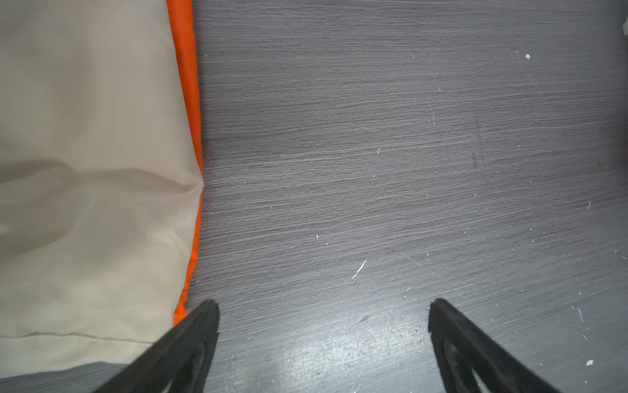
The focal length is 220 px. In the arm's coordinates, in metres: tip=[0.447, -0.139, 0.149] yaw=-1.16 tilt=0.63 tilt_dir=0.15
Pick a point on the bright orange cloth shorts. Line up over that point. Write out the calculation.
Bright orange cloth shorts: at (190, 85)
Where the gripper would land: (293, 262)
Offset right in the picture: about -0.097 m
Offset up in the picture: about 0.151 m
Picture right, in the arm's axes = (cos(yaw), sin(yaw)) = (cos(-1.16), sin(-1.16)) = (0.399, -0.917)
Picture up, in the arm's axes = (-sin(yaw), cos(yaw)) = (0.917, 0.399)
Move = offset right * picture right + offset up * picture up = -0.097 * (0.399, -0.917) + 0.151 * (0.917, 0.399) = (0.100, 0.149) m
Target = tip + move = (0.447, -0.139) + (0.100, 0.149) = (0.547, 0.010) m
Length of the move = sqrt(0.100^2 + 0.149^2) = 0.179 m
Already lined up (within 0.02 m)? 0.179 >= 0.02, so no
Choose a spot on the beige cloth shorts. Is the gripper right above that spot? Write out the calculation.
Beige cloth shorts: at (85, 170)
Where the gripper would land: (293, 262)
Offset right in the picture: about -0.150 m
Offset up in the picture: about 0.071 m
Picture right, in the arm's axes = (cos(yaw), sin(yaw)) = (cos(-1.16), sin(-1.16)) = (0.399, -0.917)
Picture up, in the arm's axes = (-sin(yaw), cos(yaw)) = (0.917, 0.399)
Move = offset right * picture right + offset up * picture up = -0.150 * (0.399, -0.917) + 0.071 * (0.917, 0.399) = (0.005, 0.166) m
Target = tip + move = (0.447, -0.139) + (0.005, 0.166) = (0.452, 0.027) m
Length of the move = sqrt(0.005^2 + 0.166^2) = 0.166 m
Lined up (within 0.02 m)? 0.166 >= 0.02, so no
